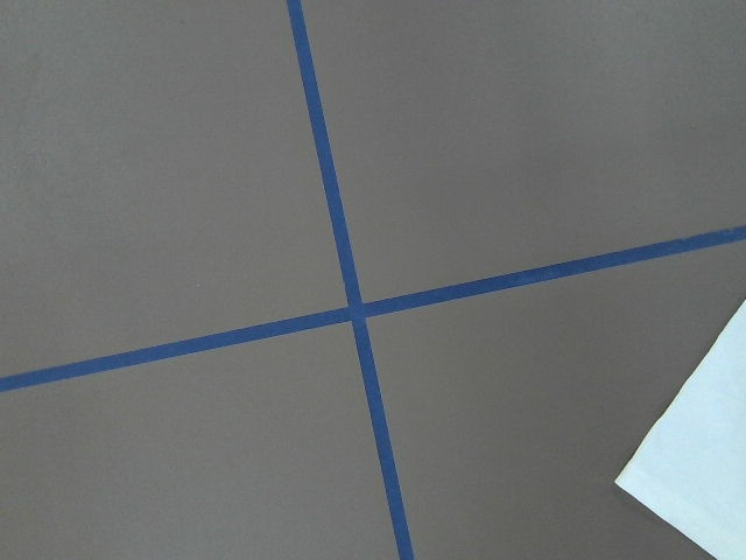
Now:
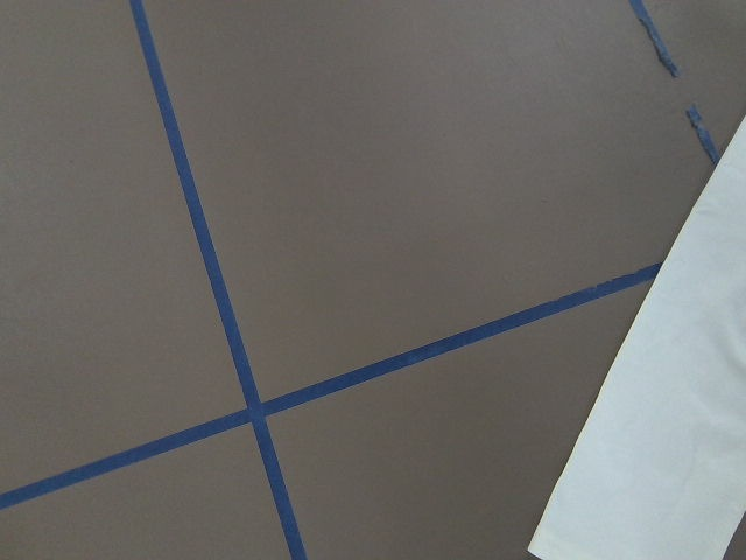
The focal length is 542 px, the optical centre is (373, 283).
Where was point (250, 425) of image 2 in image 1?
[349, 323]
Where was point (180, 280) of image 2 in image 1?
[290, 166]
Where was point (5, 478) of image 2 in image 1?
[105, 343]
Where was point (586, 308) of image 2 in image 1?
[719, 250]
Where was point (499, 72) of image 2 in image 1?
out of view
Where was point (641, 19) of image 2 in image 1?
out of view
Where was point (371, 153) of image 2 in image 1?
[509, 49]
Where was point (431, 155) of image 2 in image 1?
[576, 59]
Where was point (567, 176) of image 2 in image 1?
[723, 102]
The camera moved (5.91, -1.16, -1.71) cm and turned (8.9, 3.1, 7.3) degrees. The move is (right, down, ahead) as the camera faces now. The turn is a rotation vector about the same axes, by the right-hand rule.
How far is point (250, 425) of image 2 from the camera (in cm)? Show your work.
Match in image 1: (349, 323)
Lens distortion: small
Without the rotation = (349, 323) rotated by (-8.9, -3.1, -7.3) degrees = (329, 414)
Disparity in x = 329 - 250 = 79 px
Pixels from centre = 329 - 373 = -44 px
Depth = (focal length · move right - pixels from centre · move ahead) / disparity = (542 · 5.91 - (-44) · (-1.71)) / 79 = (3203.22 - 75.24) / 79 = 3127.98 / 79 = 39.6 cm
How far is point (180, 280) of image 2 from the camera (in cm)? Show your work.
Match in image 1: (290, 166)
Lens distortion: small
Without the rotation = (290, 166) rotated by (-8.9, -3.1, -7.3) degrees = (253, 264)
Disparity in x = 253 - 180 = 73 px
Pixels from centre = 253 - 373 = -120 px
Depth = (focal length · move right - pixels from centre · move ahead) / disparity = (542 · 5.91 - (-120) · (-1.71)) / 73 = (3203.22 - 205.2) / 73 = 2998.02 / 73 = 41.1 cm
